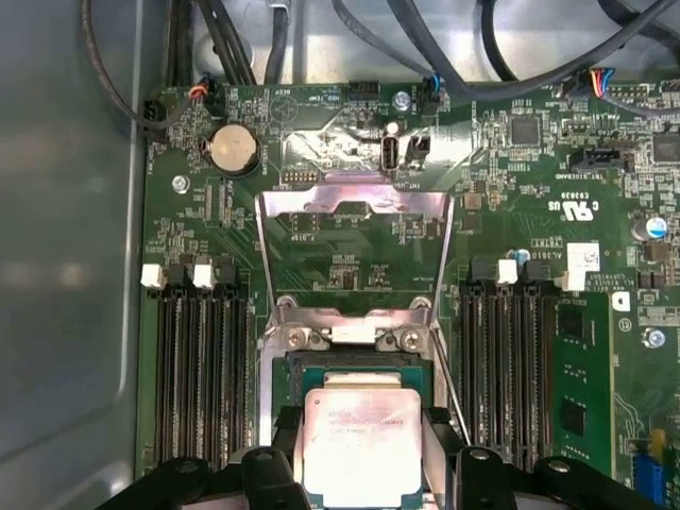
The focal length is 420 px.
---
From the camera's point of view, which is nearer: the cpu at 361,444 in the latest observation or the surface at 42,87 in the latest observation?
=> The surface at 42,87 in the latest observation.
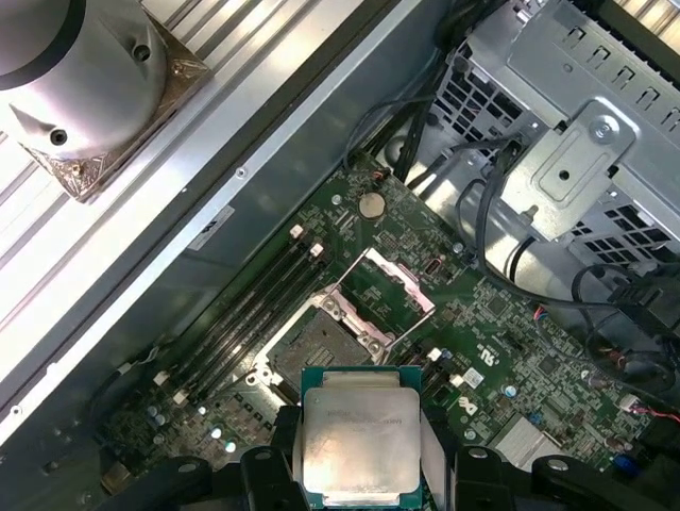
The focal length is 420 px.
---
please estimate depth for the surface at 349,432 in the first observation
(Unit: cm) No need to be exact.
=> 15 cm.
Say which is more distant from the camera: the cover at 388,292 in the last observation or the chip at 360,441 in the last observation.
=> The cover.
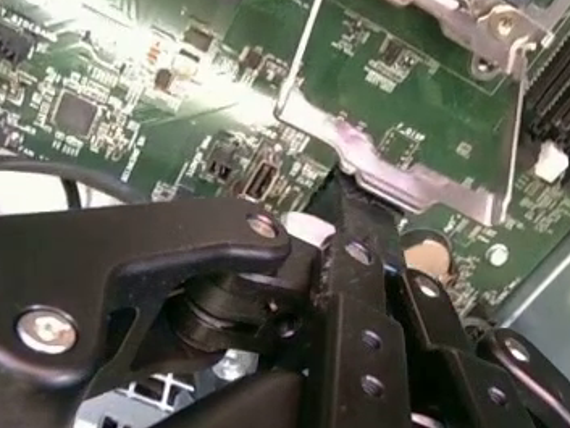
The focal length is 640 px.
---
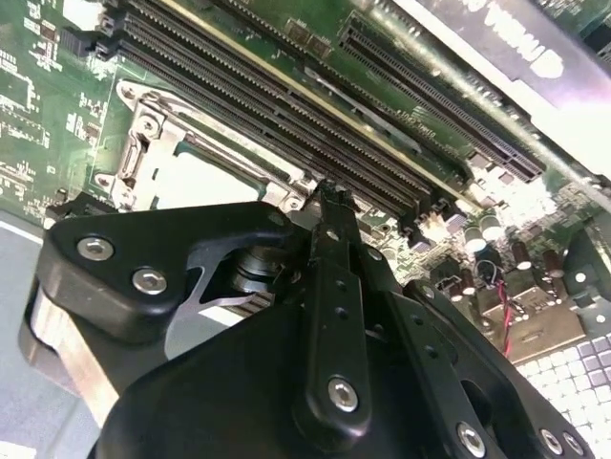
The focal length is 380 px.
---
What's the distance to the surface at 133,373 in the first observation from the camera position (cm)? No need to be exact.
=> 17 cm.
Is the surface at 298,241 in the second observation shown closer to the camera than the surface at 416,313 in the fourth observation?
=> No.
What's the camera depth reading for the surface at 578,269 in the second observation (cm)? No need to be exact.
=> 34 cm.
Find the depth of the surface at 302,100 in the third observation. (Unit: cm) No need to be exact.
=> 19 cm.
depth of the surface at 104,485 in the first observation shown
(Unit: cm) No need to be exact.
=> 16 cm.
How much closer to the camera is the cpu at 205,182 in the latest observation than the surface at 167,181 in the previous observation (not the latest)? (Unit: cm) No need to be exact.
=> 4 cm.
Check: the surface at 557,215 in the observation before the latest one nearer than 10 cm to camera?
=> No.
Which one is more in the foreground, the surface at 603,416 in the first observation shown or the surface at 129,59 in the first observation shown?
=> The surface at 603,416 in the first observation shown.
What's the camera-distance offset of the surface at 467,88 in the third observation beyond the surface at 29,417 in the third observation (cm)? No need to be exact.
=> 13 cm.
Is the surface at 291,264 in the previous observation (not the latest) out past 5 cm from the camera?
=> Yes.
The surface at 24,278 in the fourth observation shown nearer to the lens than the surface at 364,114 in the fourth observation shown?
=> No.
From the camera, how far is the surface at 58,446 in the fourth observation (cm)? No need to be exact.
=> 17 cm.
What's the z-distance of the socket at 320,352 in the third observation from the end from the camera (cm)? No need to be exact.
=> 32 cm.
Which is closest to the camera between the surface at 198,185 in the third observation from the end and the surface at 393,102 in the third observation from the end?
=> The surface at 198,185 in the third observation from the end.
